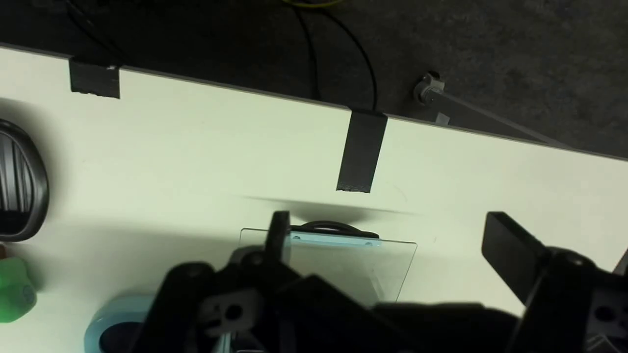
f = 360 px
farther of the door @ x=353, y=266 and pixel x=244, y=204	door @ x=353, y=266
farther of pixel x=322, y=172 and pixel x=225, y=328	pixel x=322, y=172
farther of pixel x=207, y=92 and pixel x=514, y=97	pixel x=514, y=97
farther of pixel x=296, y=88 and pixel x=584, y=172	pixel x=296, y=88
